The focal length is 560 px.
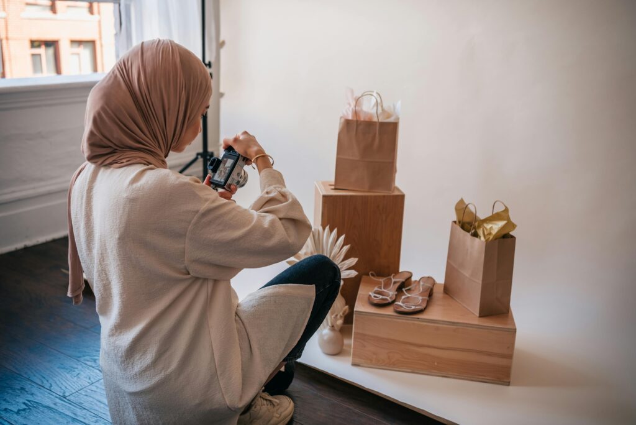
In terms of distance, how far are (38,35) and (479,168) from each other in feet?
7.65

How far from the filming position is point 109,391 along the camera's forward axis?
51.1 inches

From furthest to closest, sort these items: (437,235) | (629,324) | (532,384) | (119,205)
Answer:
(437,235)
(629,324)
(532,384)
(119,205)

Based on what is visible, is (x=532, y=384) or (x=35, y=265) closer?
(x=532, y=384)

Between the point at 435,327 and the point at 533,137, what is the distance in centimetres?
102

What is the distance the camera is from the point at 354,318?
6.27 feet

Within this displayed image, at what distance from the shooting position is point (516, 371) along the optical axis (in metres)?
1.97

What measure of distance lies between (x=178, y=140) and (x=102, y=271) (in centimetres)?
35

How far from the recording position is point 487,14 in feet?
7.79

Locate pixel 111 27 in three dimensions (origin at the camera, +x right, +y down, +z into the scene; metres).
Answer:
(-1.23, -1.10, 3.33)

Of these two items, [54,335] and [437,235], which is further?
[437,235]

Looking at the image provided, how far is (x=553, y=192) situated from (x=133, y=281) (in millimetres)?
1869

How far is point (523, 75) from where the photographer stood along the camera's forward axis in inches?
92.6

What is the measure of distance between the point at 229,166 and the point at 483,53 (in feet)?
4.78

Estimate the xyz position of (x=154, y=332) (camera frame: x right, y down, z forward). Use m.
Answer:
(-0.34, 0.25, 1.18)

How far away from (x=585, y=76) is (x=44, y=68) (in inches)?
104

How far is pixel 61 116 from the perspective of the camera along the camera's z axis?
9.57 ft

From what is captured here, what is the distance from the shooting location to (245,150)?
1467 mm

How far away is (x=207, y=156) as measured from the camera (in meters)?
3.66

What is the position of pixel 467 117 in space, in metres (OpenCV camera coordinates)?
(0.67, -0.43, 2.52)

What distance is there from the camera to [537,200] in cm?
242

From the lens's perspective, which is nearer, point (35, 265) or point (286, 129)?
point (35, 265)

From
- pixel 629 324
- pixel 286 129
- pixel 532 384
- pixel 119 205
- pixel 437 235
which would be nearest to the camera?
pixel 119 205
